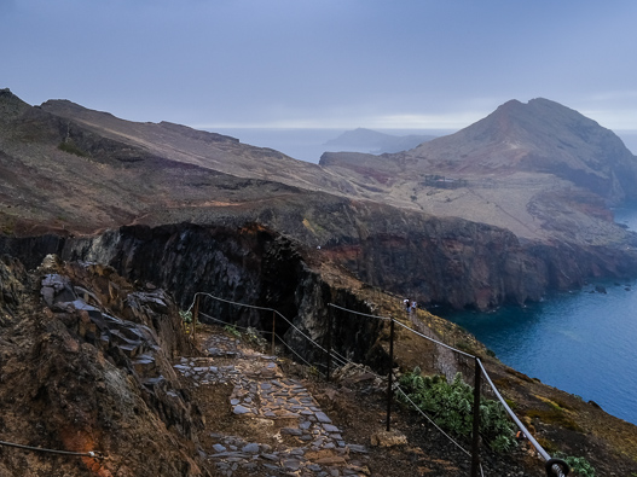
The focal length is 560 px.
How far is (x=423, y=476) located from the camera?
8.92m

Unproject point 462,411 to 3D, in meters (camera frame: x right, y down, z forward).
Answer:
(2.31, 2.96, 10.83)

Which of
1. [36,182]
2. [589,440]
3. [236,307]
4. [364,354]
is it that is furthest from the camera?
[36,182]

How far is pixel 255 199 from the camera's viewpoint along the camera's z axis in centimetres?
5123

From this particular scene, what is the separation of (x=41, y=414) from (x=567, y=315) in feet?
249

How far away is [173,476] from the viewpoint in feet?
21.4

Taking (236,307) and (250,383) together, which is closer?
(250,383)

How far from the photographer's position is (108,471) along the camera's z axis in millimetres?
5912

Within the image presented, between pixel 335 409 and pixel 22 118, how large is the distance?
180 ft

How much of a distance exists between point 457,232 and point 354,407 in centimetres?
6594

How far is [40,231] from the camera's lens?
32921 mm

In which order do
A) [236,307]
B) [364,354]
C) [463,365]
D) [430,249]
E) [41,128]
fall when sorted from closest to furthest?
[463,365]
[364,354]
[236,307]
[41,128]
[430,249]

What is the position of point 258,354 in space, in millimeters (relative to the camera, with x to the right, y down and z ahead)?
(-1743, 3069, 15164)

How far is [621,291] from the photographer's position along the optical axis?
283ft

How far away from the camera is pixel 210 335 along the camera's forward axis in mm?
17686

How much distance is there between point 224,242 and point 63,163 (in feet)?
74.1

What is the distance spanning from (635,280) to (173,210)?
75033mm

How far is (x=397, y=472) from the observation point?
351 inches

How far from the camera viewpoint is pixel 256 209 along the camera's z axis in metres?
47.6

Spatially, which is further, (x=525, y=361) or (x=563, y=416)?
(x=525, y=361)

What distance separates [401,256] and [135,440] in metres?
63.0

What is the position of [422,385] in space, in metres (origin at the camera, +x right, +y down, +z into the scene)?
(1.81, 2.78, 11.72)

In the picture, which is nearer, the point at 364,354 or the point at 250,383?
the point at 250,383
